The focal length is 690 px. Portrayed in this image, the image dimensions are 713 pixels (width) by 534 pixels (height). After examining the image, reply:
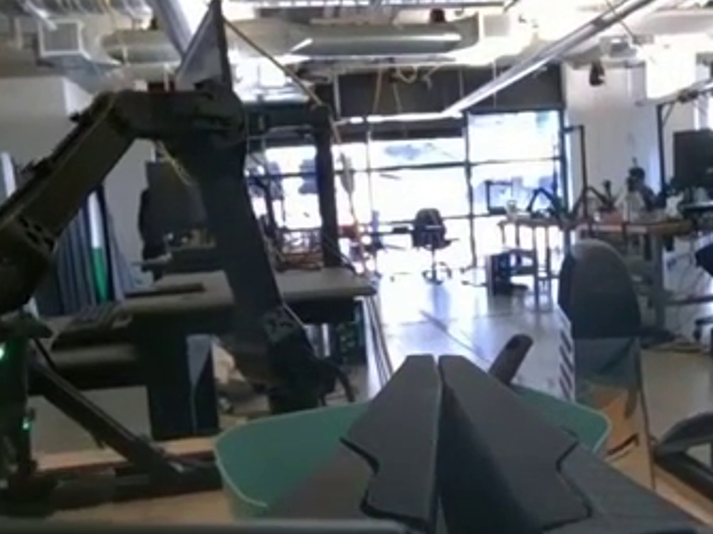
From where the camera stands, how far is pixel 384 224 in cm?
533.6

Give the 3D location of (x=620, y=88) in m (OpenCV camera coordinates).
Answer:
(2.079, -1.405, 5.319)

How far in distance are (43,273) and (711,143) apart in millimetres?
4006

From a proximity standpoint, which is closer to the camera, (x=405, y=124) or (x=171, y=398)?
(x=171, y=398)

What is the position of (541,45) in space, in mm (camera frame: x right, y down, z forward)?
(1406, -1675, 5144)

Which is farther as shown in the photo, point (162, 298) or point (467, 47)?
point (467, 47)

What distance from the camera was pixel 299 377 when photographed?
0.739 meters

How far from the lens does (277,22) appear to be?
16.566 feet

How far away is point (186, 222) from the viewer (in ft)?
10.991

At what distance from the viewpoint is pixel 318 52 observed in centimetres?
512.9

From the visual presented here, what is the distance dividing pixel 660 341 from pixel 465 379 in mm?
4558

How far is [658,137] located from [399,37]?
7.084 ft

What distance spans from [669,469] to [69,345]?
993mm

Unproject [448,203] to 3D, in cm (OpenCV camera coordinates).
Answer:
(71.9, -49.8, 535.0)

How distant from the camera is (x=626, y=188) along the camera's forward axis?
5063 mm

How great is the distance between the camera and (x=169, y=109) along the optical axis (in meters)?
0.631

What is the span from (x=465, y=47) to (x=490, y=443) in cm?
548.9

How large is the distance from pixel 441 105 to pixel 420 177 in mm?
637

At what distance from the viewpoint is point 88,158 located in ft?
1.933

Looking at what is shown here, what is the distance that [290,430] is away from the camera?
56.6 centimetres

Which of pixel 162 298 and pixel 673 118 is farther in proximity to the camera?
pixel 673 118
